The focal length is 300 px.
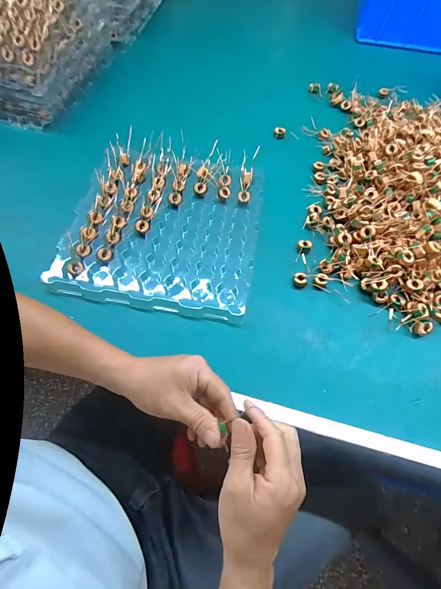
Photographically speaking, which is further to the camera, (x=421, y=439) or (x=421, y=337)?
(x=421, y=337)

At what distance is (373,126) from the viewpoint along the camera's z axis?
0.60 metres

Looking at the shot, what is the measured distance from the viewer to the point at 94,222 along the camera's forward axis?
1.545 ft

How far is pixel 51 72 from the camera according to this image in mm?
533

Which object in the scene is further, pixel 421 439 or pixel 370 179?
pixel 370 179

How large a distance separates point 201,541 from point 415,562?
85.6 centimetres

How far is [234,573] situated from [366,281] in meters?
0.37

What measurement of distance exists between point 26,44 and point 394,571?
1.47 meters

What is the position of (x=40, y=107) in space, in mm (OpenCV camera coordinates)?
(-325, -336, 547)

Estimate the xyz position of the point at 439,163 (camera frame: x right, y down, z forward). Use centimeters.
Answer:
(35.6, -21.2, 49.4)

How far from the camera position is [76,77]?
609 millimetres

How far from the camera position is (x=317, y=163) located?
555 millimetres

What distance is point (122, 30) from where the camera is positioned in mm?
701

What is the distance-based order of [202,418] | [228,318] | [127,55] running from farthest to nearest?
[127,55]
[228,318]
[202,418]

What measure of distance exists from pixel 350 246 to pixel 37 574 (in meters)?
0.50

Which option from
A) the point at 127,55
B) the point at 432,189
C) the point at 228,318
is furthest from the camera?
the point at 127,55

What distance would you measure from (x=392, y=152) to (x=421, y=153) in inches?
1.72

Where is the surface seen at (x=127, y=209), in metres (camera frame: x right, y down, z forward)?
(-0.150, -0.138, 0.491)

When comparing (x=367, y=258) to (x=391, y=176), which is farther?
(x=391, y=176)

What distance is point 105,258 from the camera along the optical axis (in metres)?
0.45

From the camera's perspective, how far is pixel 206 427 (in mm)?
302

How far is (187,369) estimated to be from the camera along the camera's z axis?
0.32m

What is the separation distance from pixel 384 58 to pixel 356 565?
4.488ft
